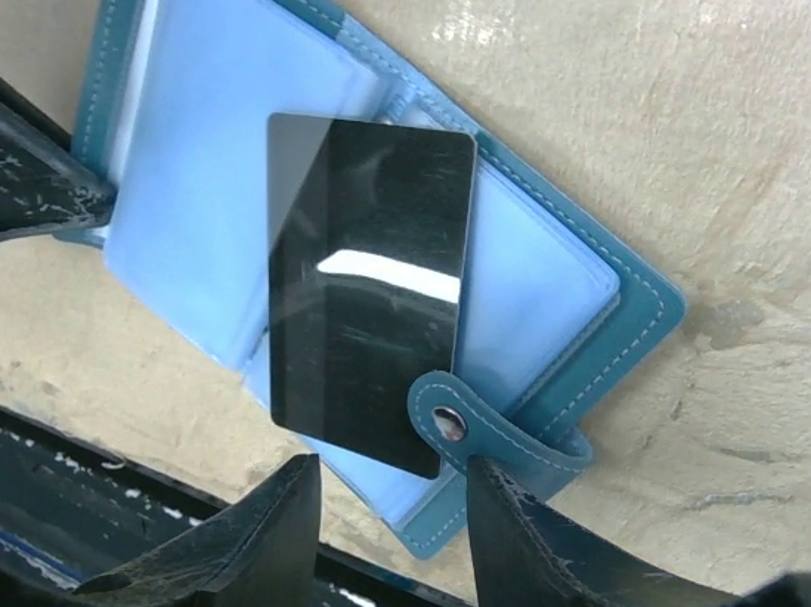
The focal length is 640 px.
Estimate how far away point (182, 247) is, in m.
0.178
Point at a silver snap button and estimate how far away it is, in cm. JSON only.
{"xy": [449, 424], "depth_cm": 15.3}
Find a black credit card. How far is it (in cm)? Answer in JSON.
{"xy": [371, 180], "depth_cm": 14.5}
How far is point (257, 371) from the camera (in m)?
0.186
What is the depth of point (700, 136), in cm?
12.7
